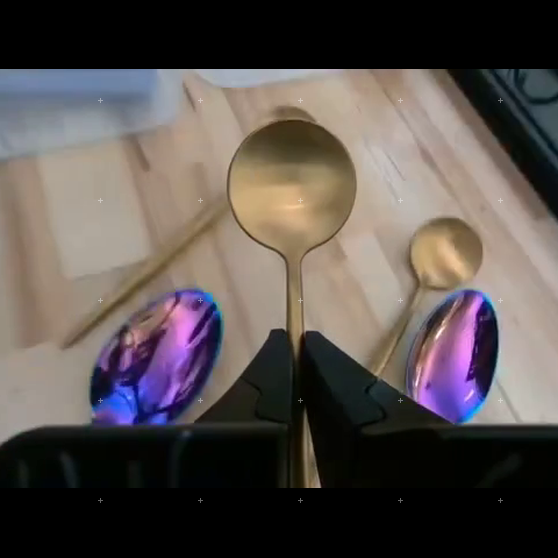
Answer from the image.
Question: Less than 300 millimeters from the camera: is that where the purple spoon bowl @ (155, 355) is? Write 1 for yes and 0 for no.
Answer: 1

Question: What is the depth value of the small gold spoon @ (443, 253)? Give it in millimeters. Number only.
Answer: 211

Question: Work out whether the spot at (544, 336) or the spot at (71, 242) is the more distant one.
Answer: spot at (544, 336)

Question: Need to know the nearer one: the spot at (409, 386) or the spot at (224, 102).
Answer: spot at (409, 386)

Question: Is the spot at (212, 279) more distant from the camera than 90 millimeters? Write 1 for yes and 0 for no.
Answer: 1

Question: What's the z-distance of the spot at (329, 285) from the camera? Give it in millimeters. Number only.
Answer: 197

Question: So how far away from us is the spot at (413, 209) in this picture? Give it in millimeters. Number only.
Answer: 231

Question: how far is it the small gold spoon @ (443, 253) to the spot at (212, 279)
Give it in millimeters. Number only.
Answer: 128

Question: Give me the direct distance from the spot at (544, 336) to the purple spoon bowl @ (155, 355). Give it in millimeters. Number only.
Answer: 210

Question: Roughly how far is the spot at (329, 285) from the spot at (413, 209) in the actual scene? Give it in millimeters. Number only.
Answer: 80

